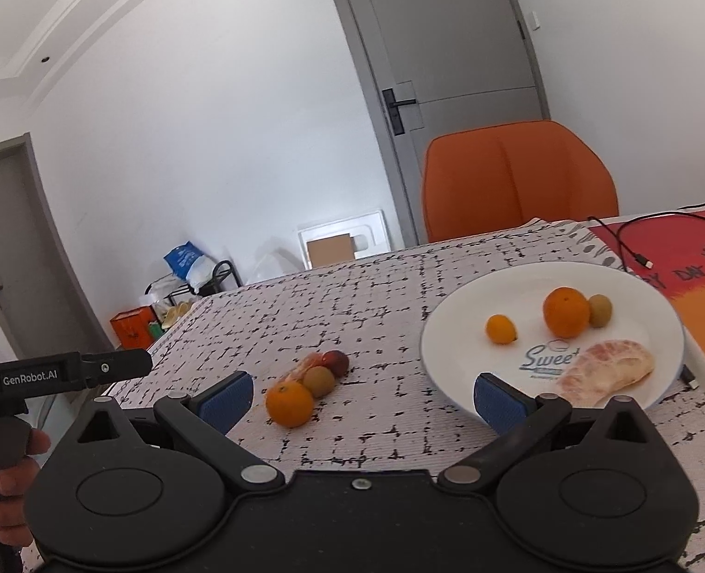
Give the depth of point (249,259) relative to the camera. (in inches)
Depth: 77.9 inches.

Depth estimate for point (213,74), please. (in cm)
The camera is 151.7 centimetres from point (213,74).

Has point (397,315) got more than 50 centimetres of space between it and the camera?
No

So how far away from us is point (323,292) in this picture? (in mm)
482 millimetres or so.

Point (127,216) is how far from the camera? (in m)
Depth: 1.952 metres.

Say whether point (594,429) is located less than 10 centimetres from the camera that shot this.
Yes

